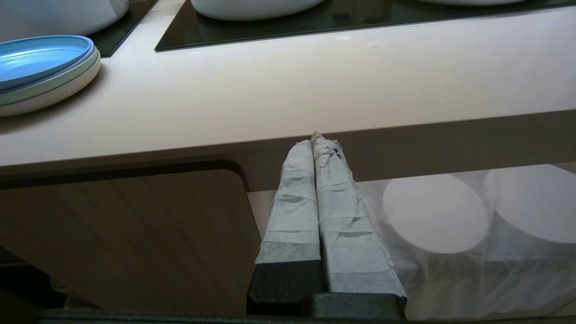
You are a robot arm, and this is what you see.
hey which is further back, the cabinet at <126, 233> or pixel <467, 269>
pixel <467, 269>
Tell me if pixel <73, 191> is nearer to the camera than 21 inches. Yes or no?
Yes
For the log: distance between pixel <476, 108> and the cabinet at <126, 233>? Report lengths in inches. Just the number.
19.5
